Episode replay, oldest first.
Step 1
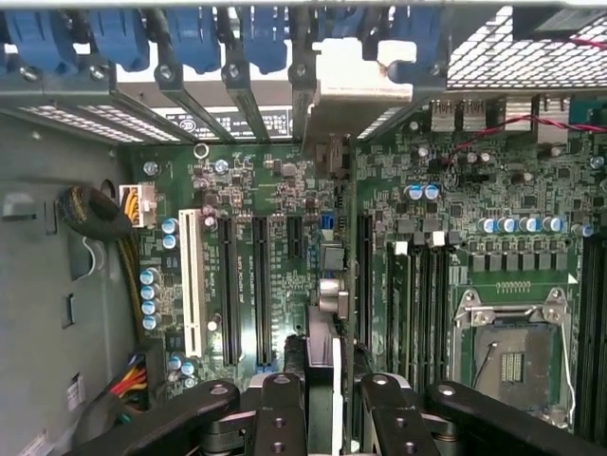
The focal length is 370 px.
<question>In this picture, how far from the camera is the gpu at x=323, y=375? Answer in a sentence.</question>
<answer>The gpu at x=323, y=375 has a depth from the camera of 0.118 m.</answer>
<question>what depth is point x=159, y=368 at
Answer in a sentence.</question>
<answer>Seen from the camera, point x=159, y=368 lies at a depth of 0.219 m.</answer>
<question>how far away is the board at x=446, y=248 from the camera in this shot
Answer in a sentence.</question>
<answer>The z-distance from the camera to the board at x=446, y=248 is 0.216 m.</answer>
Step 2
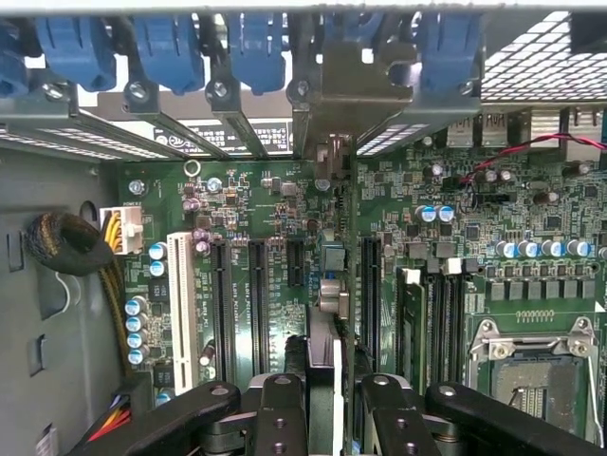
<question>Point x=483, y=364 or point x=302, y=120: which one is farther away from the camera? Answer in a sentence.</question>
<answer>Comparing how far point x=483, y=364 and point x=302, y=120 are from the camera, the farther is point x=483, y=364.</answer>
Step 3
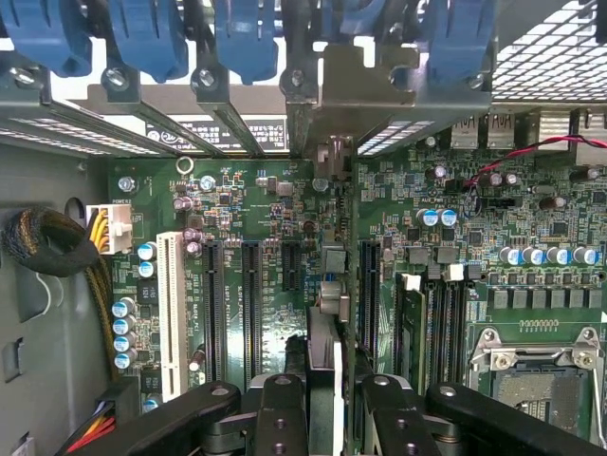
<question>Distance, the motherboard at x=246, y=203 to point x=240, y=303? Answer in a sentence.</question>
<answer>The 3D distance between the motherboard at x=246, y=203 and point x=240, y=303 comes to 0.053 m.</answer>
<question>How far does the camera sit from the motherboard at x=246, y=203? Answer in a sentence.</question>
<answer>The depth of the motherboard at x=246, y=203 is 0.194 m.</answer>
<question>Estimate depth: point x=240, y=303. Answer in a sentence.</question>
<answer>Seen from the camera, point x=240, y=303 lies at a depth of 0.197 m.</answer>
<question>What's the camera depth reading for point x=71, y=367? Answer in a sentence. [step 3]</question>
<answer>Seen from the camera, point x=71, y=367 lies at a depth of 0.172 m.</answer>
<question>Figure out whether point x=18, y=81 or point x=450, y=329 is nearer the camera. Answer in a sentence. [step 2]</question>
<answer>Checking point x=450, y=329 against point x=18, y=81, the one with less depth is point x=18, y=81.</answer>
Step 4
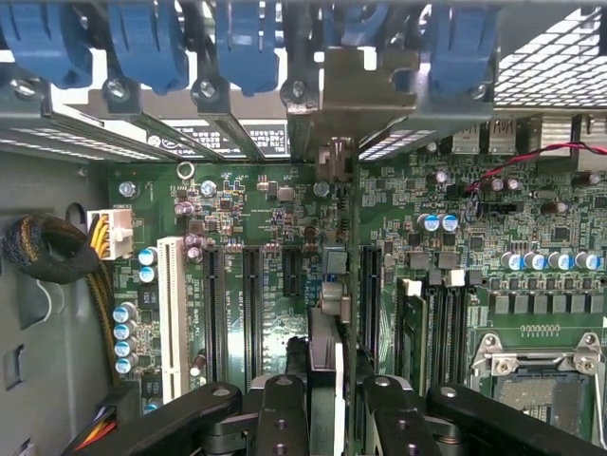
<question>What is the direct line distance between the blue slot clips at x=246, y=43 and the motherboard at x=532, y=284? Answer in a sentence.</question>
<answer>The straight-line distance between the blue slot clips at x=246, y=43 and the motherboard at x=532, y=284 is 0.195 m.</answer>
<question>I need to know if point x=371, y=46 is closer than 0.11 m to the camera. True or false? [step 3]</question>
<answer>True</answer>
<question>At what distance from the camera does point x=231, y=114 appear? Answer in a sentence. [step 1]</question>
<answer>The scene depth at point x=231, y=114 is 0.155 m.</answer>
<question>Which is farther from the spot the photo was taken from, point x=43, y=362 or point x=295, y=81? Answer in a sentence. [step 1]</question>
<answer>Between point x=43, y=362 and point x=295, y=81, the object deeper in the scene is point x=43, y=362.</answer>
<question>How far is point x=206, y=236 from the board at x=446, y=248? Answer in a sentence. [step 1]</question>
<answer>In the real scene, point x=206, y=236 and the board at x=446, y=248 are separated by 0.141 m, point to point.</answer>
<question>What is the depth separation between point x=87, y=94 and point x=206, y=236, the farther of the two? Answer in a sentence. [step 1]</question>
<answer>The range offset of point x=206, y=236 beyond point x=87, y=94 is 0.110 m.</answer>
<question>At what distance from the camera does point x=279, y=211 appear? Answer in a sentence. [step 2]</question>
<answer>The scene depth at point x=279, y=211 is 0.203 m.</answer>
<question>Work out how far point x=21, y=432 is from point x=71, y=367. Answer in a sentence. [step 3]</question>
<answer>Going straight from point x=21, y=432 to point x=71, y=367 covers 0.033 m.</answer>
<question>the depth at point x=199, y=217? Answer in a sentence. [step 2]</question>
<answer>The range from the camera to point x=199, y=217 is 0.201 m.</answer>
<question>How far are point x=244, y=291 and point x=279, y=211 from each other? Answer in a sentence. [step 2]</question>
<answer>Going straight from point x=244, y=291 to point x=279, y=211 covers 0.048 m.</answer>
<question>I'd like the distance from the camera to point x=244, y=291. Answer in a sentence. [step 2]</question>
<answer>By my estimate, point x=244, y=291 is 0.205 m from the camera.</answer>
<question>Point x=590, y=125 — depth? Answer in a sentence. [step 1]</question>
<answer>The depth of point x=590, y=125 is 0.222 m.</answer>
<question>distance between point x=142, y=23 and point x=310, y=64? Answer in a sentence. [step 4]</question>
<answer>Point x=142, y=23 and point x=310, y=64 are 0.035 m apart.</answer>
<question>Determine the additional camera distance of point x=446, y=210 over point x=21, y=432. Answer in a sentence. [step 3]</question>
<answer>Point x=446, y=210 is farther from the camera than point x=21, y=432 by 0.047 m.</answer>
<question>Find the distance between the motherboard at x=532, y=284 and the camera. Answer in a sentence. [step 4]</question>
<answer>The camera's distance to the motherboard at x=532, y=284 comes out to 0.198 m.</answer>
